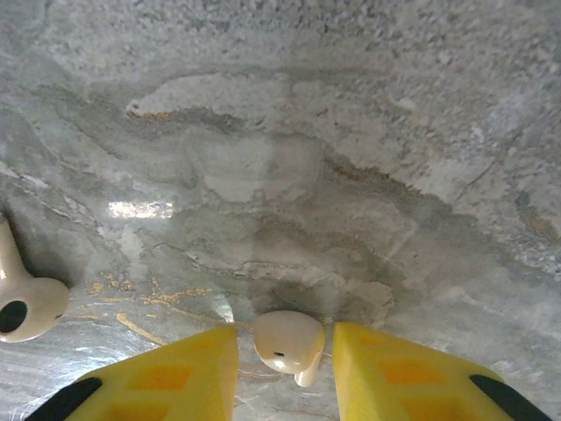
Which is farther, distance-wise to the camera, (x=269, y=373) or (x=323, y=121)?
(x=269, y=373)

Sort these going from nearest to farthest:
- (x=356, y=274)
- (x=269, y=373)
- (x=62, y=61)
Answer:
(x=62, y=61), (x=356, y=274), (x=269, y=373)

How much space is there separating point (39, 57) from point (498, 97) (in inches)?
3.24

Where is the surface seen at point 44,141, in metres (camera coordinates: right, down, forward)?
(-0.049, -0.014, 0.069)

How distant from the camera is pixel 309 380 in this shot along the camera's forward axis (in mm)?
97

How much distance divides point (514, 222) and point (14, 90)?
0.10 meters

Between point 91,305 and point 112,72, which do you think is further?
point 91,305

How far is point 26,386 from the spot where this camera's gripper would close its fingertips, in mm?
96

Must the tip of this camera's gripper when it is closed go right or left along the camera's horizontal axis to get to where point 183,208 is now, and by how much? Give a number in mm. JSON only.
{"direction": "left", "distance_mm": 23}

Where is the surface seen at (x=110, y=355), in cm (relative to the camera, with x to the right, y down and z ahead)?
(-5.4, 4.5, 10.6)

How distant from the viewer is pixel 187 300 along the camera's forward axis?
91mm

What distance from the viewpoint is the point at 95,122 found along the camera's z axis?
0.07 metres

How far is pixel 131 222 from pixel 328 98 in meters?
0.05

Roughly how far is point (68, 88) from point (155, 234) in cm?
3.5

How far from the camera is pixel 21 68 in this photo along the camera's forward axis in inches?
2.43

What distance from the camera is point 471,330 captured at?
93 millimetres

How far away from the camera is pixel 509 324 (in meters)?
0.09

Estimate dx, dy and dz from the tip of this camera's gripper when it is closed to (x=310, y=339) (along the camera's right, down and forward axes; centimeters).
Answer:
(0.6, -0.3, -0.8)

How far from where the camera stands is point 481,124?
0.06 metres

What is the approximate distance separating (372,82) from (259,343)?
0.218 feet

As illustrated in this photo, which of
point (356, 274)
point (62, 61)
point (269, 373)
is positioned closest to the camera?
point (62, 61)

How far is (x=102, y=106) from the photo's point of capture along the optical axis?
0.213 feet

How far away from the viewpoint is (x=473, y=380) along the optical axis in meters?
0.06

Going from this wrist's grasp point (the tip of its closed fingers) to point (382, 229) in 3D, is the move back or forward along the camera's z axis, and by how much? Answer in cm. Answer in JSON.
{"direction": "back", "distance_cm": 1.7}

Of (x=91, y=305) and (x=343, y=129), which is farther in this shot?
(x=91, y=305)

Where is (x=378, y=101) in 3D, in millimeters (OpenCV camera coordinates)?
(17, -20, 62)

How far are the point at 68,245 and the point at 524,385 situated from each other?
136 mm
